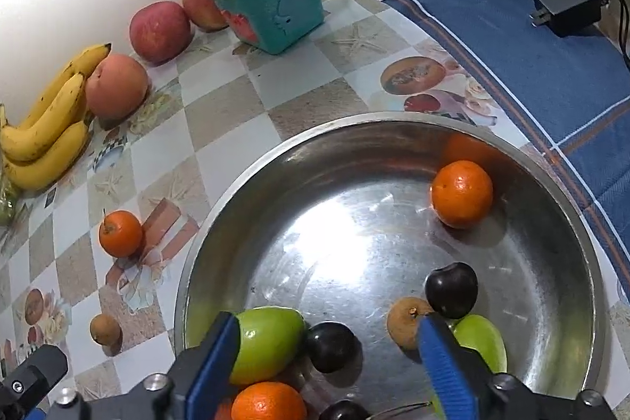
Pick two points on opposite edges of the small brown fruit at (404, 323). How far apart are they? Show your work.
Actual size ≈ 2.5 cm
Edges: (396, 343), (416, 297)
Size in the image = √((416 − 396)² + (343 − 297)²) = 50 px
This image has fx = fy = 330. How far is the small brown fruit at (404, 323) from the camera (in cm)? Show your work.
Depth = focal length × actual size / size in the image = 330 × 2.5 / 50 = 16.5 cm
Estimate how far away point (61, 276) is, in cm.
24.1
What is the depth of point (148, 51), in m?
0.276
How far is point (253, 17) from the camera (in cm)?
21.6
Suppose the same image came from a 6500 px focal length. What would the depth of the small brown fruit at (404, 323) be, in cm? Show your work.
Depth = focal length × actual size / size in the image = 6500 × 2.5 / 50 = 325.0 cm
